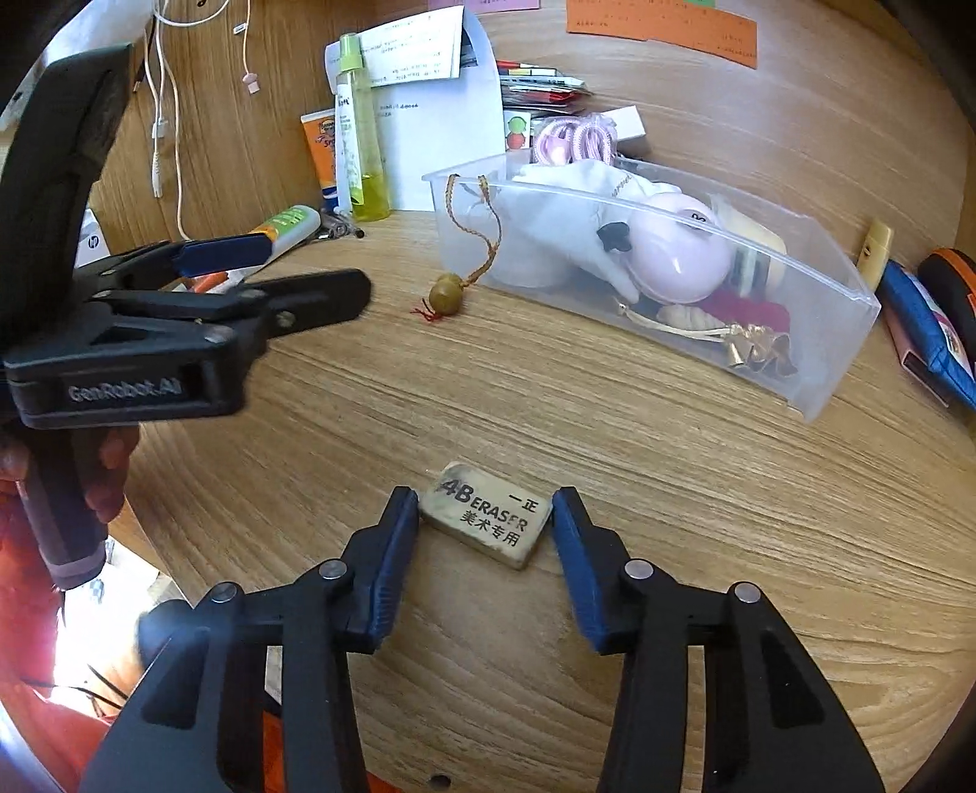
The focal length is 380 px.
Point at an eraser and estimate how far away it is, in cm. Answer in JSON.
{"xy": [489, 513], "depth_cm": 11.7}
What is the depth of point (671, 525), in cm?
11.9
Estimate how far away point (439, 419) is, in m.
0.160
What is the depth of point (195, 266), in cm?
13.7
